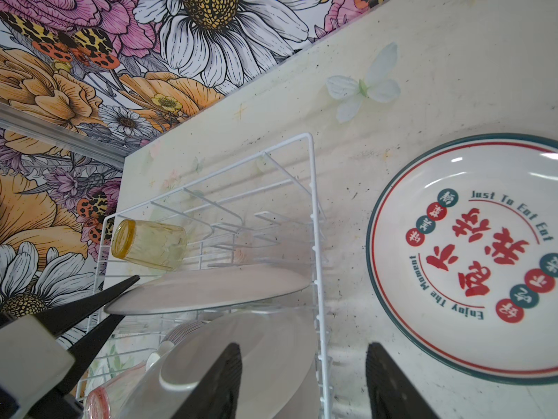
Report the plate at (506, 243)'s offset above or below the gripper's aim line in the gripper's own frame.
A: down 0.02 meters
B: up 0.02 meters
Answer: A
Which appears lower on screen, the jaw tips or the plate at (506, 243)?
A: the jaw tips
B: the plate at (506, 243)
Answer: A
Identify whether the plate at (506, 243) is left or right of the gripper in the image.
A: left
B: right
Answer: B
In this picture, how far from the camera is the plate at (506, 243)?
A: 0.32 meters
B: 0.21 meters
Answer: B
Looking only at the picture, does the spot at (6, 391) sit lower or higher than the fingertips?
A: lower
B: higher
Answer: A
